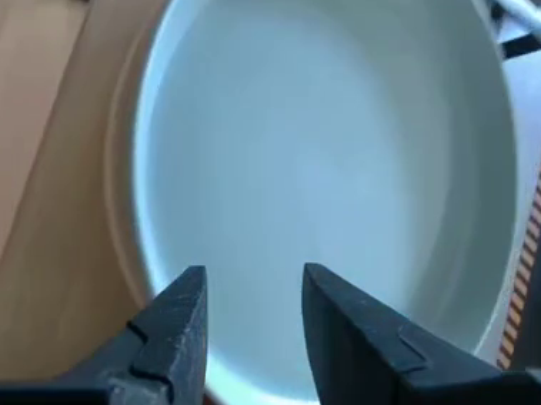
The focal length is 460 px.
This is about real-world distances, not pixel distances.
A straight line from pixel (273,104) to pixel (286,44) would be 0.9 in long.
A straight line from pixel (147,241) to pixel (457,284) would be 5.7 in long.
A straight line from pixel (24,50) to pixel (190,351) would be 10.5 in long.
